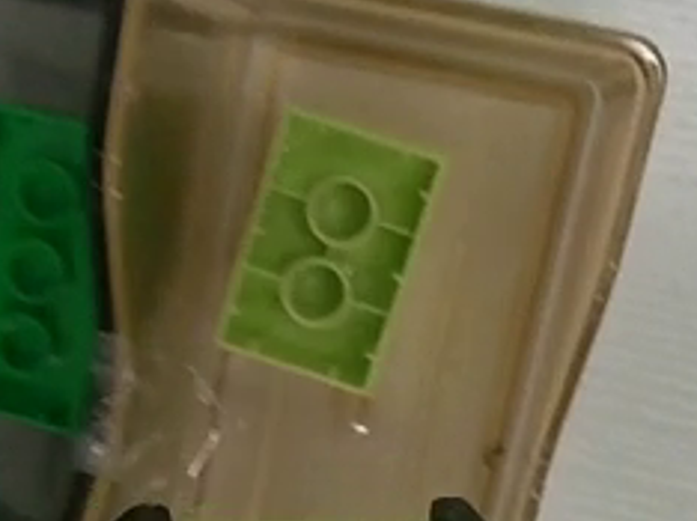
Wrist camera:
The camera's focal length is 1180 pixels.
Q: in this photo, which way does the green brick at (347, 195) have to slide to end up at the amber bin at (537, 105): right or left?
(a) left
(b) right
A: b
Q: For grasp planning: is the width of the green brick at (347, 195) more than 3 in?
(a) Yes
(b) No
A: b
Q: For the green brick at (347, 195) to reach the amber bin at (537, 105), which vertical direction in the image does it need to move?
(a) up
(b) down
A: a
